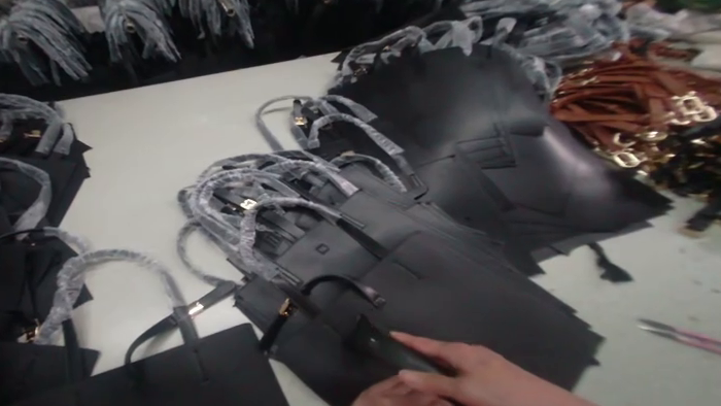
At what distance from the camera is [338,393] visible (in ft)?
1.396

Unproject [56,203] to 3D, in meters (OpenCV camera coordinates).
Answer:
(-0.596, 0.006, 0.503)

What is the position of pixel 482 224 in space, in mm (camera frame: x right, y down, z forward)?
(185, 44, 612)

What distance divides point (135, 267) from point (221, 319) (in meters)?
0.187

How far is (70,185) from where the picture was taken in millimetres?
537

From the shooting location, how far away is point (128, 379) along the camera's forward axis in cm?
37.1

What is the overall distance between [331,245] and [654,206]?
598mm

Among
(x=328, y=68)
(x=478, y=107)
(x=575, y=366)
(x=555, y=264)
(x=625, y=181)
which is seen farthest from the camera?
(x=328, y=68)

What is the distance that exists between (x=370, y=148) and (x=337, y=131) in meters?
0.113

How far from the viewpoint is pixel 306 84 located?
852mm

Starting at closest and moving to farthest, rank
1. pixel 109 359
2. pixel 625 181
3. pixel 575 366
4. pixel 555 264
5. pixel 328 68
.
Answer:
1. pixel 109 359
2. pixel 575 366
3. pixel 555 264
4. pixel 625 181
5. pixel 328 68

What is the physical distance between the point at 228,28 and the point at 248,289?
1.257m

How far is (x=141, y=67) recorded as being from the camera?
878 millimetres

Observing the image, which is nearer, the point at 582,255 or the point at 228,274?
the point at 228,274

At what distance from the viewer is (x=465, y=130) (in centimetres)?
67.7

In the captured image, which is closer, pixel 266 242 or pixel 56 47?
pixel 266 242

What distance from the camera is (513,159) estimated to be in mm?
661

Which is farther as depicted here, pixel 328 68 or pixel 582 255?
pixel 328 68

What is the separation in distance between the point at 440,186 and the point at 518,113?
0.230 m

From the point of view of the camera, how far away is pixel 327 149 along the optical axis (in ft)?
2.350

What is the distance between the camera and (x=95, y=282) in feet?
1.450

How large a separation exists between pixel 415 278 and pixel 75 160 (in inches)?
29.90

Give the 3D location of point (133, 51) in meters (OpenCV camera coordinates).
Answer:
(-0.692, -0.635, 0.830)
